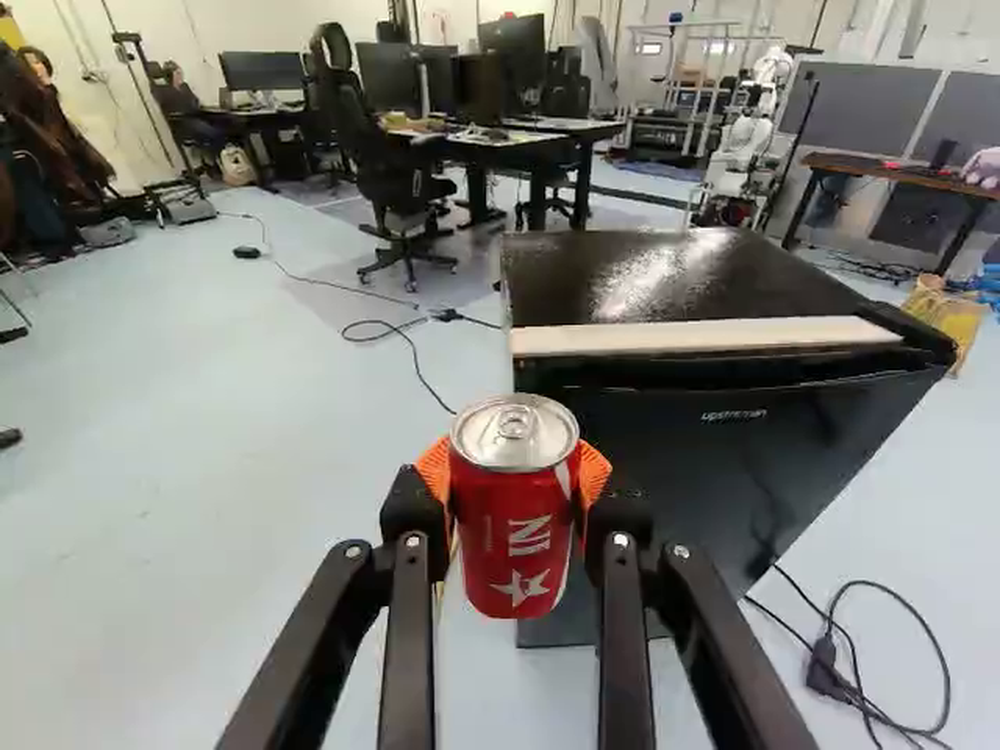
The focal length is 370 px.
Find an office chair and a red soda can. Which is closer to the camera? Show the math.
Office chair: pixel (399, 188), depth ≈ 192.2 cm
Red soda can: pixel (514, 539), depth ≈ 16.3 cm
Comparison: 16.3 < 192.2
Closer to the camera: red soda can
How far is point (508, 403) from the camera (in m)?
0.174
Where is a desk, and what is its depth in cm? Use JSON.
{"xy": [539, 153], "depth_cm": 166.8}
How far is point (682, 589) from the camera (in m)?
0.112
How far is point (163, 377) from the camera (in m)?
1.604
